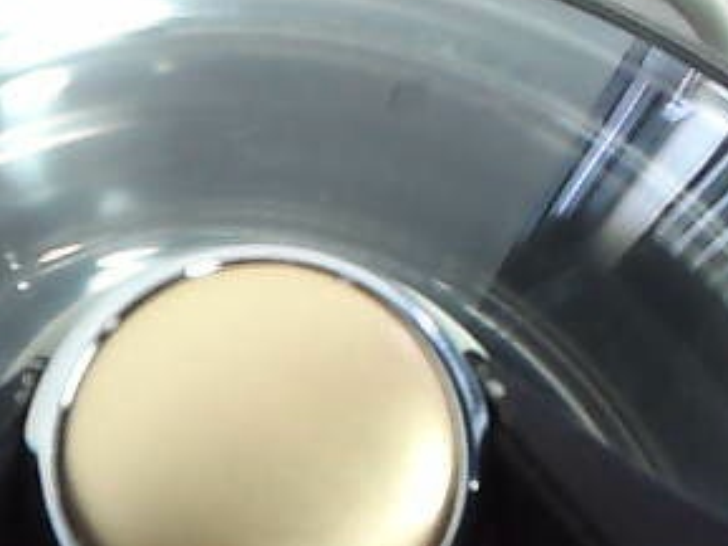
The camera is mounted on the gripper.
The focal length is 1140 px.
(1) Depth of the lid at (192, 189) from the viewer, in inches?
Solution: 8.9 inches
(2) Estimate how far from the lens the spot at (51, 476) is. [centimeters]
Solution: 9.7 centimeters
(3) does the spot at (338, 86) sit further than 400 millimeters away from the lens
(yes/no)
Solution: no
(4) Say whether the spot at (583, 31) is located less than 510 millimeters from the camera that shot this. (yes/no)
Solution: yes
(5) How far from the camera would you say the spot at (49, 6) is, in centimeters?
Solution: 20.4 centimeters
